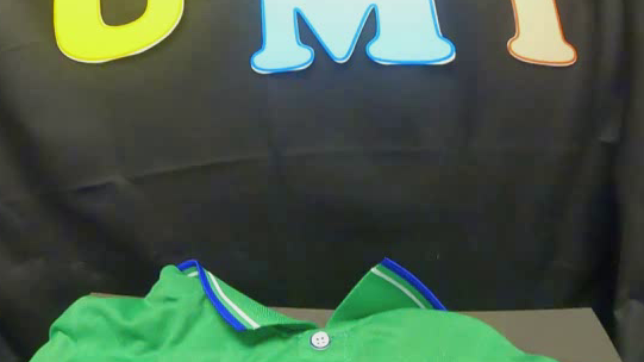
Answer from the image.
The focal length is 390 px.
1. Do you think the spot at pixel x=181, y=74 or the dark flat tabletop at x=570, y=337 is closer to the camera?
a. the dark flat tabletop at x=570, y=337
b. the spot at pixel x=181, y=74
a. the dark flat tabletop at x=570, y=337
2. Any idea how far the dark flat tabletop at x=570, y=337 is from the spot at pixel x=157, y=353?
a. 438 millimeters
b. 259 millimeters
b. 259 millimeters
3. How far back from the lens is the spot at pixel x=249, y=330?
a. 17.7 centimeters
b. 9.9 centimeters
a. 17.7 centimeters
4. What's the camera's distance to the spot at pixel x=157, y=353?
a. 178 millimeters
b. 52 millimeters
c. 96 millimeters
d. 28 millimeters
a. 178 millimeters
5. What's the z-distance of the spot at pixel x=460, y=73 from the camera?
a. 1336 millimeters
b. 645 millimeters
b. 645 millimeters
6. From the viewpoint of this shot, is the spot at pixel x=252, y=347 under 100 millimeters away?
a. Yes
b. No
b. No
